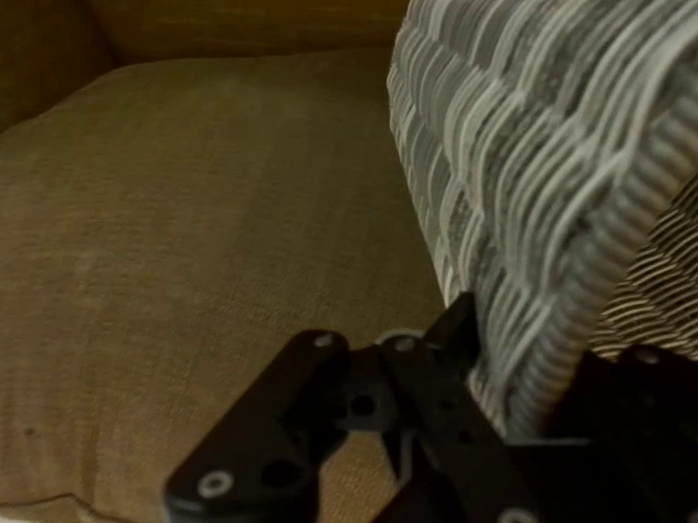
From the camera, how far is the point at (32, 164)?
About 48.4 centimeters

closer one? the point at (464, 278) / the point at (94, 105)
The point at (464, 278)

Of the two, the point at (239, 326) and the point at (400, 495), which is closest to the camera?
The point at (400, 495)

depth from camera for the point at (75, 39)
About 61.6 centimeters

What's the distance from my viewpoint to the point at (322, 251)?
About 35.3 centimeters

